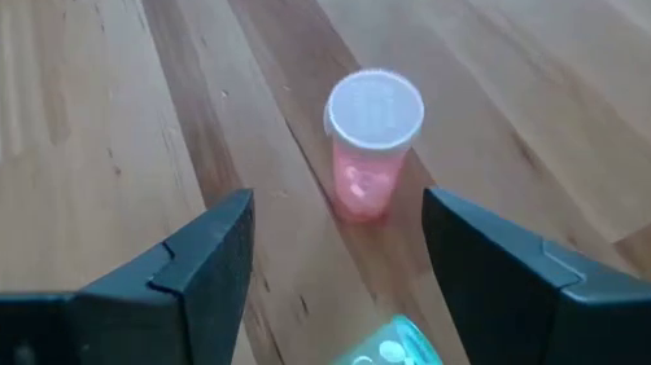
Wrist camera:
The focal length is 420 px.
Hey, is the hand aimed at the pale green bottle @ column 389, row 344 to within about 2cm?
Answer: No
